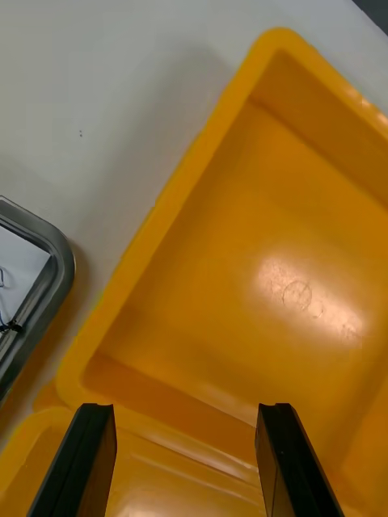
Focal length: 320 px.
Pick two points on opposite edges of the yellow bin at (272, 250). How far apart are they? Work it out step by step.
Actual size ≈ 29.6 cm
Edges: (217, 453), (364, 99)
Apparent size = √((364 - 217)² + (453 - 99)²) = 383 px
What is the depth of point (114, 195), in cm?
27.3
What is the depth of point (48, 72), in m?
0.25
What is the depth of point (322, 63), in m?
0.23
